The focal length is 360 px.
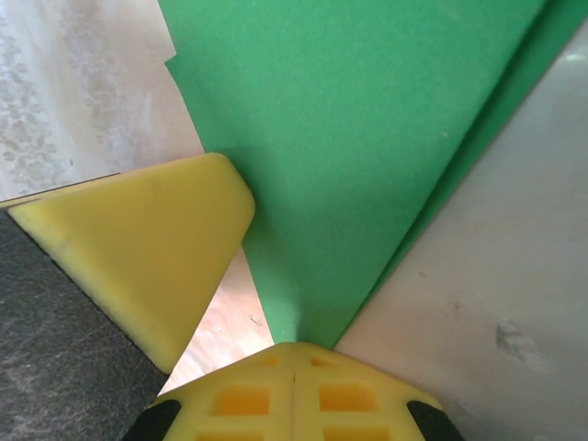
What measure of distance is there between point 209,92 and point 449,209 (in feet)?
0.189

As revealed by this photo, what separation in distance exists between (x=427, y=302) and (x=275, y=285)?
0.041m

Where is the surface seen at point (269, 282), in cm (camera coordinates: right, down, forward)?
(-0.6, 1.5, 9.2)

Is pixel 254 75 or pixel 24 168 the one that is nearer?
pixel 254 75

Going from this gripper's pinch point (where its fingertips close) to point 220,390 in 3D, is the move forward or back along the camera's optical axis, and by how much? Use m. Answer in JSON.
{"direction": "back", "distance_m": 0.025}

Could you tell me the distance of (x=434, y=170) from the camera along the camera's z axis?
5.2 centimetres

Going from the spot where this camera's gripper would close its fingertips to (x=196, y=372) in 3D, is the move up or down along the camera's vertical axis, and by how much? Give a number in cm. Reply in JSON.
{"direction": "down", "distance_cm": 2.9}

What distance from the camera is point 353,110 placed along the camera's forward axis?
0.058m

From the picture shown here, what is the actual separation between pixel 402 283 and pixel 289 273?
3.0 cm

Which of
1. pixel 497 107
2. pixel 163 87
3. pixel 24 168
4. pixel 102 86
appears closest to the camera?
pixel 497 107

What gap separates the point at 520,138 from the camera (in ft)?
0.141

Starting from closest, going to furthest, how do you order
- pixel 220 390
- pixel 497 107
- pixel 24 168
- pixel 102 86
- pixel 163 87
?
1. pixel 497 107
2. pixel 220 390
3. pixel 163 87
4. pixel 102 86
5. pixel 24 168

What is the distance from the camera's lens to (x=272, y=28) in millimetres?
62

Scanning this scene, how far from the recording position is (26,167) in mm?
258

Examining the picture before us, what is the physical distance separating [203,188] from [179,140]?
3.4cm

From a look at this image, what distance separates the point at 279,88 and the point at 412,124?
2.7 cm

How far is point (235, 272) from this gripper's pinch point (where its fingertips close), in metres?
0.029

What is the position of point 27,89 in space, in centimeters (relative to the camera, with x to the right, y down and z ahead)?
(-13.9, -7.0, 18.6)

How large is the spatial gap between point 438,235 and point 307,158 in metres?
0.027

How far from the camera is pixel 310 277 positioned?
0.080 meters

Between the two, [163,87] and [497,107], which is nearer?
[497,107]

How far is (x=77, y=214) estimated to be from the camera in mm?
53

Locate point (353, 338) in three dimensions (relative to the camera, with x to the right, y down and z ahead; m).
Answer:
(0.013, 0.024, 0.077)

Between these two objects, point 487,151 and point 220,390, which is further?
point 220,390

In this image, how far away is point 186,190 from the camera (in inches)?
2.68

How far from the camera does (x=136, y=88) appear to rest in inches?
4.13

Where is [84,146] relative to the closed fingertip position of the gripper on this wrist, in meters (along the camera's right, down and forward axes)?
(-0.091, -0.069, 0.061)
